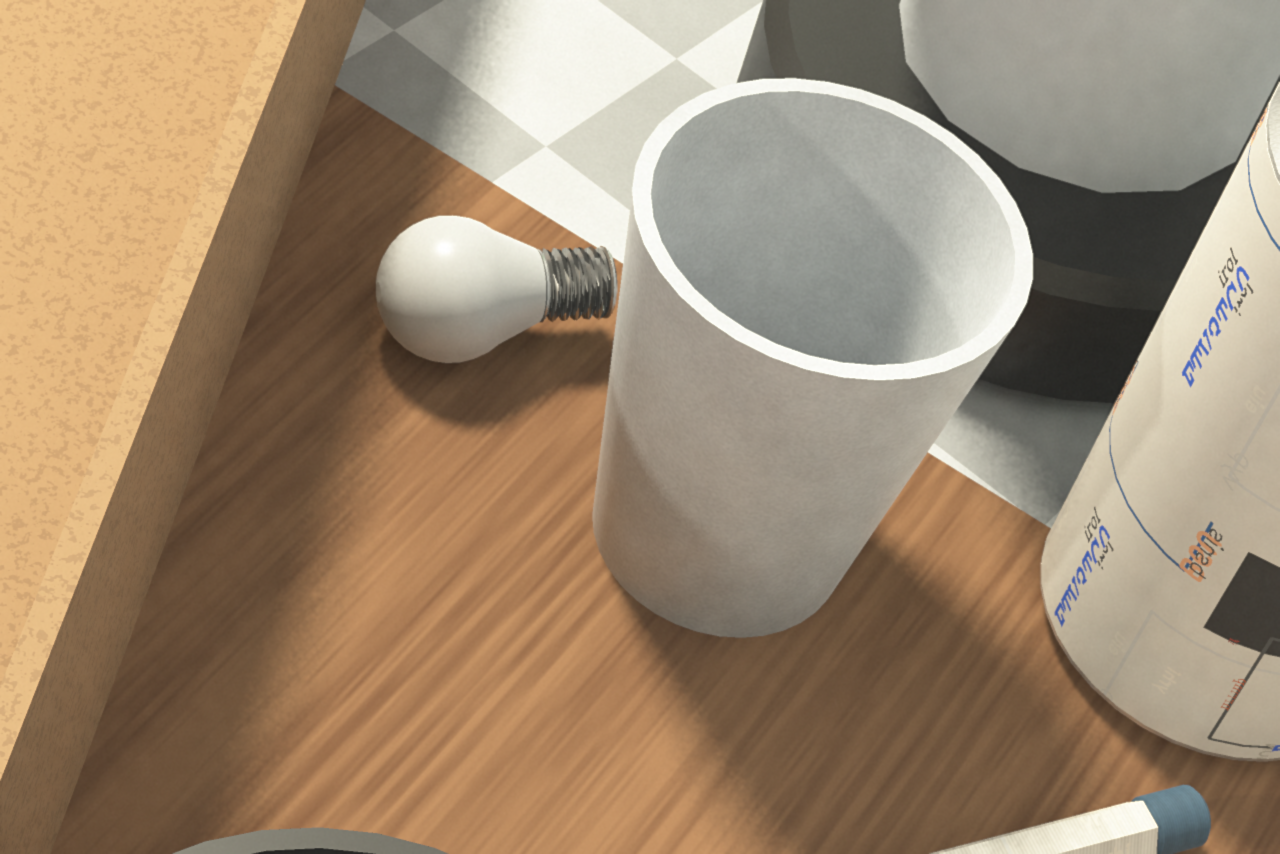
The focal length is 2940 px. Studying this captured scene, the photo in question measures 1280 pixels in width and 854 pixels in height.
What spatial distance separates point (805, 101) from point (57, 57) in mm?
163

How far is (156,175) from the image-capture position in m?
0.559

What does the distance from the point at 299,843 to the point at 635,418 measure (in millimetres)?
140

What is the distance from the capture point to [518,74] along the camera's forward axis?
23.74 inches

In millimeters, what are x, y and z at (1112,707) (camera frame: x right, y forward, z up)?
(85, 528, -50)

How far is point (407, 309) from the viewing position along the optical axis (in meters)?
0.530

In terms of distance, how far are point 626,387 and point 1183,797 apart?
120 mm

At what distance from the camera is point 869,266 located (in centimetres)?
51.3

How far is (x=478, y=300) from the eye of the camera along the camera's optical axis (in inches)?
20.84

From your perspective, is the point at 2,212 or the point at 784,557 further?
the point at 2,212

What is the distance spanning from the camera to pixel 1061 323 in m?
0.555

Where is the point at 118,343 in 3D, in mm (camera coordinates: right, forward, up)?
(-94, 530, 15)

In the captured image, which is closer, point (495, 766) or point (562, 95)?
point (495, 766)

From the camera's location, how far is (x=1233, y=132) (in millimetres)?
567

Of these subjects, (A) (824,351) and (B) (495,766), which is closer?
(B) (495,766)

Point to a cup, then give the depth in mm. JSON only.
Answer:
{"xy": [812, 268], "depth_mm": 518}

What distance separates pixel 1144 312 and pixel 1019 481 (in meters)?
0.040

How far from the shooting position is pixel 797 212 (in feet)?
1.676
